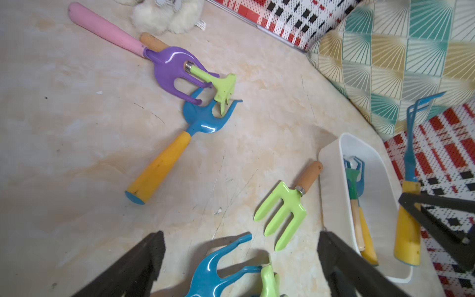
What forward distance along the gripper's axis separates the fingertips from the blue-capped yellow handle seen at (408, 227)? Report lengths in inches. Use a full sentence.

The forward distance from the fingertips along the gripper's pointing direction to the blue-capped yellow handle seen at (408, 227) is 3.5 in.

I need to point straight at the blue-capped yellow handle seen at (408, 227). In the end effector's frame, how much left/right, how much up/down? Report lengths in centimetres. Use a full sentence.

The sideways and vertical offset from the gripper's axis to the blue-capped yellow handle seen at (408, 227) is 22.4 cm to the right and 10.2 cm down.

